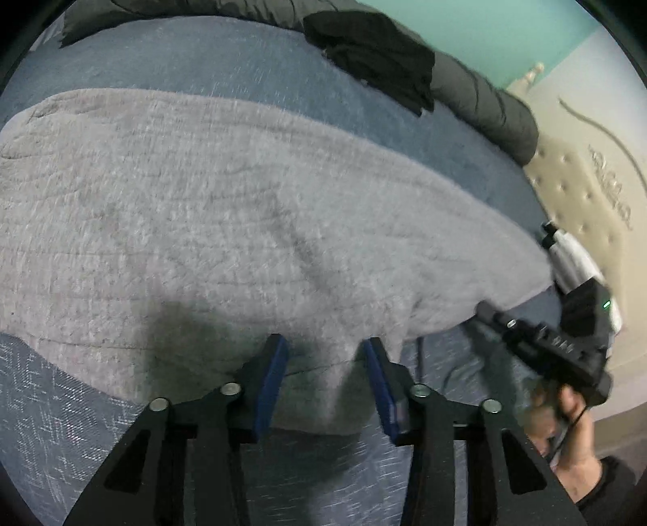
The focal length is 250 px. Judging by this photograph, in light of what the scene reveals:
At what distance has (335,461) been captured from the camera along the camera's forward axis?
0.444ft

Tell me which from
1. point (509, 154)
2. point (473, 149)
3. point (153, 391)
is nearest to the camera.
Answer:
point (153, 391)

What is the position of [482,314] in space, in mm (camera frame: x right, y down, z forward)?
(172, 47, 226)

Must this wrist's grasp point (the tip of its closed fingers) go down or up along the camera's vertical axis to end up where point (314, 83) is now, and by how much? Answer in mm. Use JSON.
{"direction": "up", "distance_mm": 335}

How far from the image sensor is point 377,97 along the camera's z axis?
0.40m

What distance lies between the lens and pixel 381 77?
0.39 meters

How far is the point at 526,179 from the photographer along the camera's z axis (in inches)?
29.82

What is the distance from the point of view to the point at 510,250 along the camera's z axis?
12.66 inches

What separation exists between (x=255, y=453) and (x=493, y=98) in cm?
113.6

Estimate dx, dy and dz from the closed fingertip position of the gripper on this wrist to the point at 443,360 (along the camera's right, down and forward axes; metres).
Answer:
(0.112, 0.049, 0.071)

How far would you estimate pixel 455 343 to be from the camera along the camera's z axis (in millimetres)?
217

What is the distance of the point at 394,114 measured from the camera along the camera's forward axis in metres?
0.39

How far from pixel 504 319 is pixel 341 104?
0.36 m

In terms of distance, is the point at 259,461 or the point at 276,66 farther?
the point at 276,66

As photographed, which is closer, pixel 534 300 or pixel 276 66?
pixel 276 66

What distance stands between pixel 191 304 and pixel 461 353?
0.801 feet

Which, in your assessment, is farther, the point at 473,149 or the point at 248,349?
the point at 473,149

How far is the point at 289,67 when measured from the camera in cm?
30.2

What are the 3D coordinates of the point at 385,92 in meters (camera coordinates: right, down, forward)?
(0.128, -0.382, 0.412)

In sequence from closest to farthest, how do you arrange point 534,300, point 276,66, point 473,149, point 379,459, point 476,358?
1. point 379,459
2. point 476,358
3. point 276,66
4. point 534,300
5. point 473,149

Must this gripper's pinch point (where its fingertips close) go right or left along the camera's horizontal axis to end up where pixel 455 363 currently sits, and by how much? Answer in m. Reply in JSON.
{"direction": "right", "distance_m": 0.130}

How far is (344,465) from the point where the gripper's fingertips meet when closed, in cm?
10.5

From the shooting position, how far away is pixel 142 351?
0.10 metres

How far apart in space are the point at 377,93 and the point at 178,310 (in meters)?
0.53

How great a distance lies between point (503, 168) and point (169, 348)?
1.01 meters

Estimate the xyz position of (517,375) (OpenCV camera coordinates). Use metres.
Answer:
(0.287, 0.155, 0.259)

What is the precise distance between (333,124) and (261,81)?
0.12m
